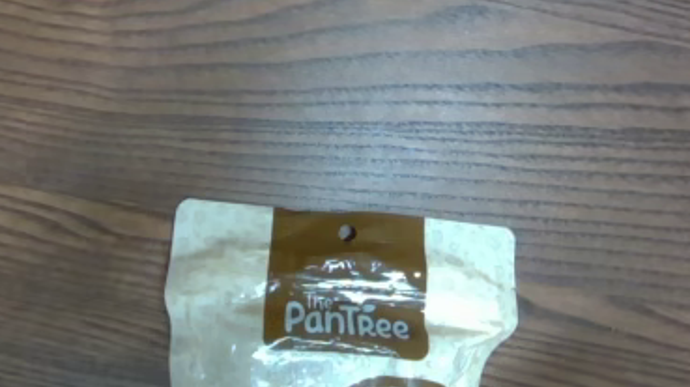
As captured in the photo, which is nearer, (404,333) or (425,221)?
(404,333)

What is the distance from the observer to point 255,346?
0.821ft

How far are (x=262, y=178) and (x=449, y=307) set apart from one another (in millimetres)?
101

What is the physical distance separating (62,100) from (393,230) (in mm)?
160

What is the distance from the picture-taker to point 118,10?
0.862 ft

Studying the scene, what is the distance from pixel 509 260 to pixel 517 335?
1.40 inches

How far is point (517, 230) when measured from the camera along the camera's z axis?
0.292 metres

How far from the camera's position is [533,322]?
295 millimetres

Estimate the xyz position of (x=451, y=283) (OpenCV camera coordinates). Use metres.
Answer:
(0.046, 0.040, 0.278)

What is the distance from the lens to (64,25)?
0.850 feet

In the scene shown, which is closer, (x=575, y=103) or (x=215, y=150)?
(x=215, y=150)

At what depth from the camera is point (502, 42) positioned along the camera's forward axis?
0.947 ft

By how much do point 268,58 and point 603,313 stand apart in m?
0.196

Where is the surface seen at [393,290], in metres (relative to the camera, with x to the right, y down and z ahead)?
(0.020, 0.043, 0.269)

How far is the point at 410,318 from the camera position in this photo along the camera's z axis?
0.266 m

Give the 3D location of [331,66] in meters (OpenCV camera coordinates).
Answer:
(-0.007, -0.057, 0.278)

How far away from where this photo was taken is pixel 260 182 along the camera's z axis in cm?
27.4

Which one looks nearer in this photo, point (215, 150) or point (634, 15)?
point (215, 150)

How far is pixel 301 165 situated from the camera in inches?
10.89

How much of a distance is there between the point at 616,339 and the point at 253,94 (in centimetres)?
20.5

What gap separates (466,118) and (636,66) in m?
0.083
